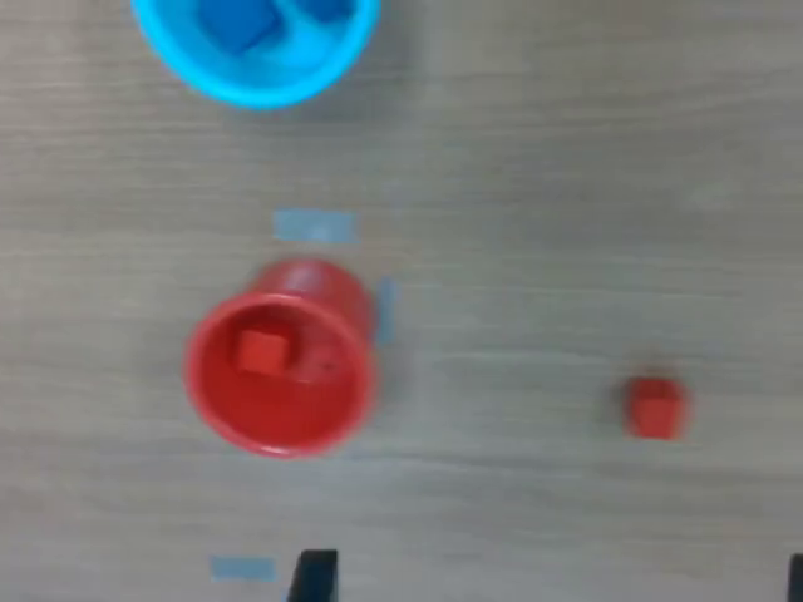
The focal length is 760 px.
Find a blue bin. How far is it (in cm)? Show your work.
Location: (257, 80)
Endpoints: (158, 55), (359, 55)
Apparent size = 359 − 158 = 201 px
Physical size ≈ 8.3 cm
Depth = focal length × physical size / apparent size = 760 × 8.3 / 201 = 31.4 cm
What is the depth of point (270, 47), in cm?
37.0
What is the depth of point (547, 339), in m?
0.436
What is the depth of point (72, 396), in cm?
48.1
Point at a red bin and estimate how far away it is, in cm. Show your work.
Location: (279, 428)
Endpoints: (279, 264), (279, 457)
Apparent size = 457 − 264 = 193 px
Physical size ≈ 10.2 cm
Depth = focal length × physical size / apparent size = 760 × 10.2 / 193 = 40.2 cm
